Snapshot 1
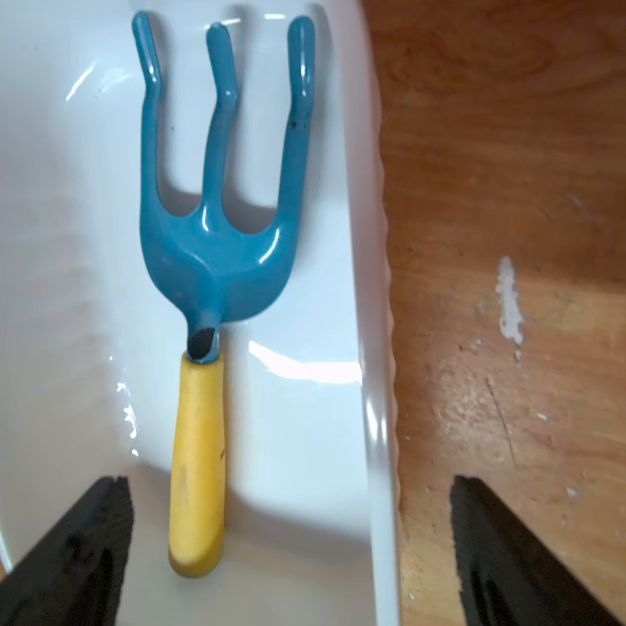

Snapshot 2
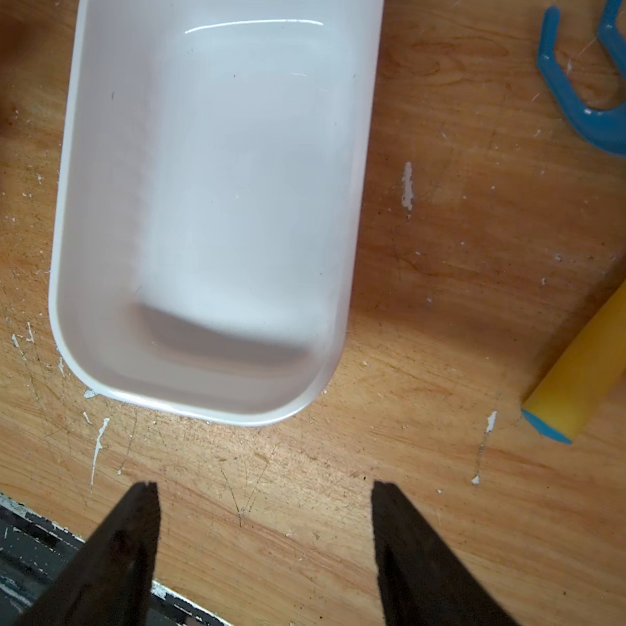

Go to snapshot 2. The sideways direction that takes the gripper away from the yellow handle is left.
